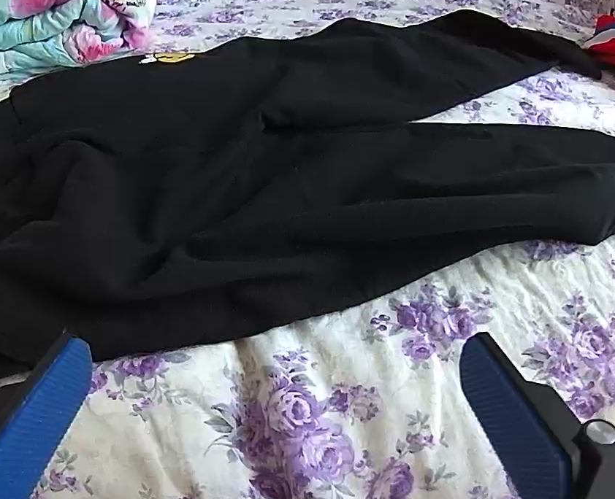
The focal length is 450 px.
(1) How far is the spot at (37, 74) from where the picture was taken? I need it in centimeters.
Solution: 43.7 centimeters
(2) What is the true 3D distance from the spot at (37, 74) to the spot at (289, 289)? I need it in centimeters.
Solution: 44.5 centimeters
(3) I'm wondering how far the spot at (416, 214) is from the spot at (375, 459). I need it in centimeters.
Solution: 12.1 centimeters
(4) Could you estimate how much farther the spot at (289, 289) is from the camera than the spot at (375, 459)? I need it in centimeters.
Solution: 5.0 centimeters
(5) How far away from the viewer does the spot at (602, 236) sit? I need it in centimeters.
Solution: 24.4 centimeters
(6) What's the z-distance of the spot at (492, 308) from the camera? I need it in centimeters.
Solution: 22.2 centimeters
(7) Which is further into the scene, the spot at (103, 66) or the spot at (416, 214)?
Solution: The spot at (103, 66)
